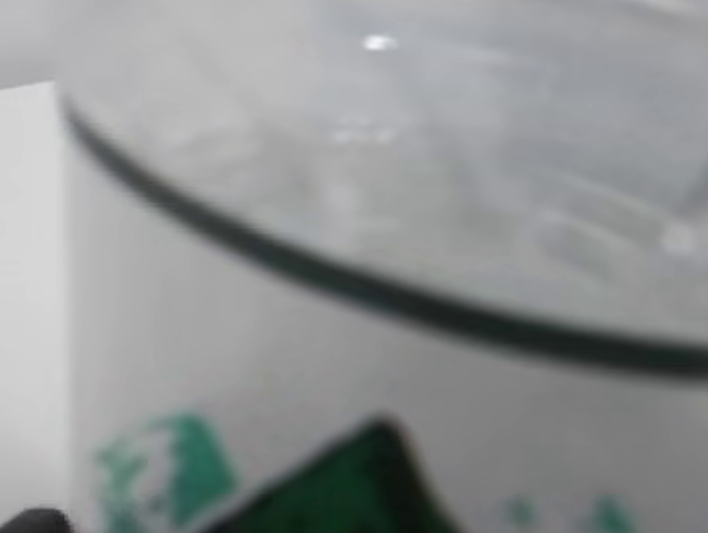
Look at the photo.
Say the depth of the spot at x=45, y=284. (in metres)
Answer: 0.267 m
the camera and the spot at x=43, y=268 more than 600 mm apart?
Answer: no
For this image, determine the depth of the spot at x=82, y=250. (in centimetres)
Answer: 28.5 cm
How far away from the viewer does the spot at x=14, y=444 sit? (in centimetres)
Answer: 20.8 cm
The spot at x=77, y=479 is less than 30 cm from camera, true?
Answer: yes
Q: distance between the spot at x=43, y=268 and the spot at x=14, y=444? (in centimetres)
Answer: 7.7 cm
